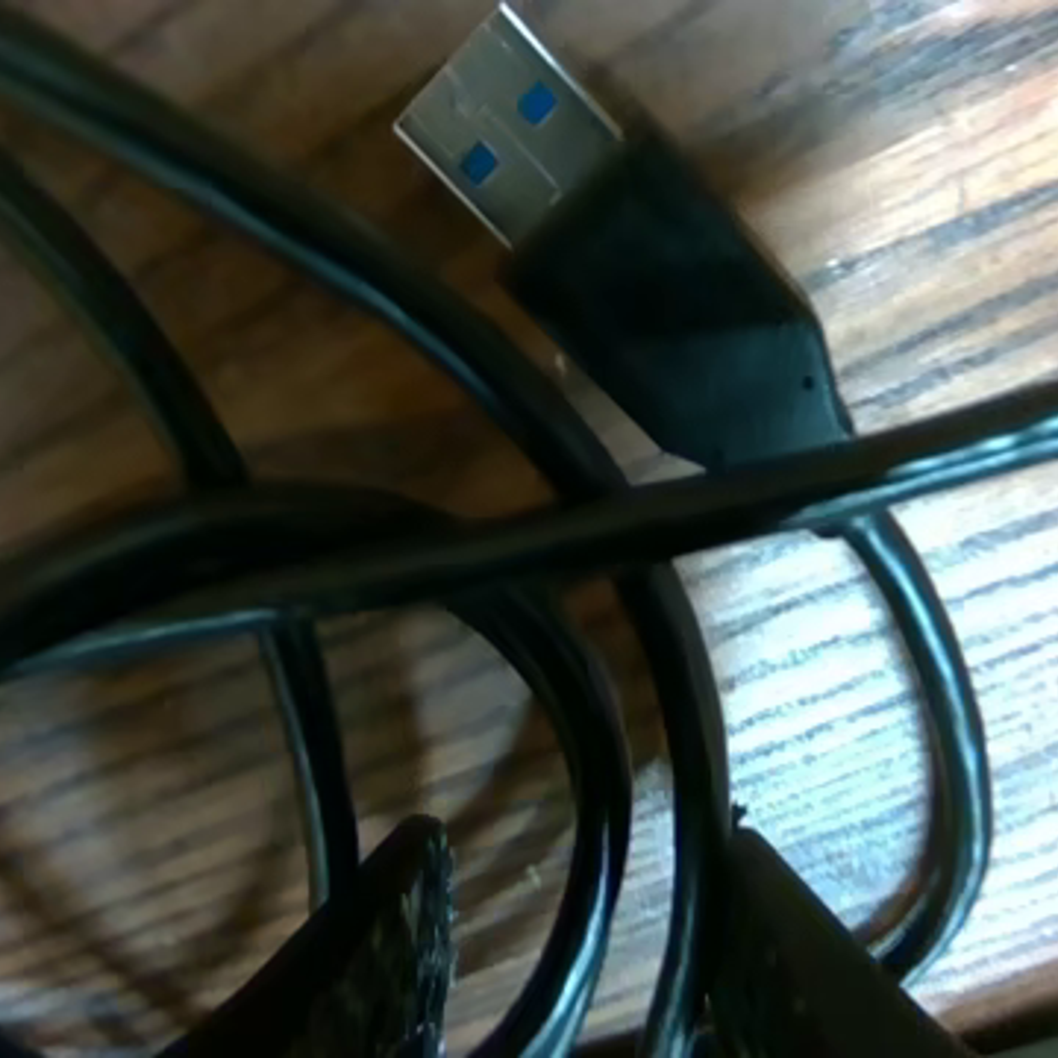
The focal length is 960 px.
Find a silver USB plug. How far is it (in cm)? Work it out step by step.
Location: (506, 127)
Edge pixels: (448, 65), (570, 193)
Apparent size = sqrt((570 - 448)**2 + (193 - 65)**2) = 177 px
True size ~ 1.3 cm
Depth = focal length * true size / apparent size = 960 * 1.3 / 177 = 7.1 cm
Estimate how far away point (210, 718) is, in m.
0.096
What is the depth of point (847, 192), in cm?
7.6
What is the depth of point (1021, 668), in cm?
9.7
